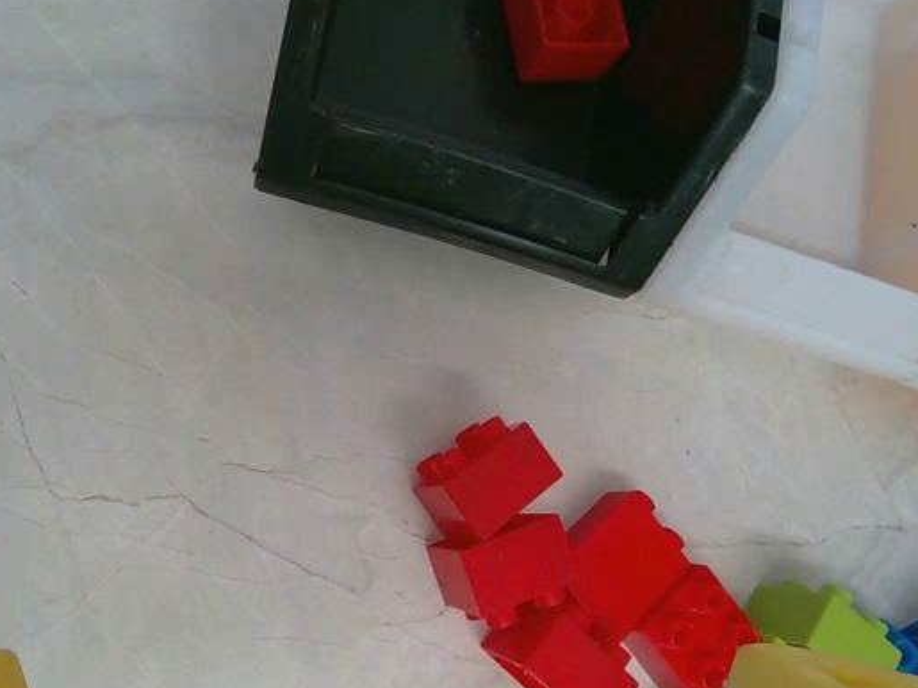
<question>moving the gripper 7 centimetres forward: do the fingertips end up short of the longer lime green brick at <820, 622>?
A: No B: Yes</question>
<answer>B</answer>
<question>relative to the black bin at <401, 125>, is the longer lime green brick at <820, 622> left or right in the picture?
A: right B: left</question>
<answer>A</answer>
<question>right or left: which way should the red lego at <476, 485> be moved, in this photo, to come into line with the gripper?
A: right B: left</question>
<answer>B</answer>
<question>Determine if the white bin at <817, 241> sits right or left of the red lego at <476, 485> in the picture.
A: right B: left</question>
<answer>A</answer>
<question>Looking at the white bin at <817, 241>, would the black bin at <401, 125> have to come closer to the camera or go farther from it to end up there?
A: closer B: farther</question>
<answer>B</answer>
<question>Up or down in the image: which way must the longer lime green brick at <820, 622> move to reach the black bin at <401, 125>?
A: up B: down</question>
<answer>A</answer>
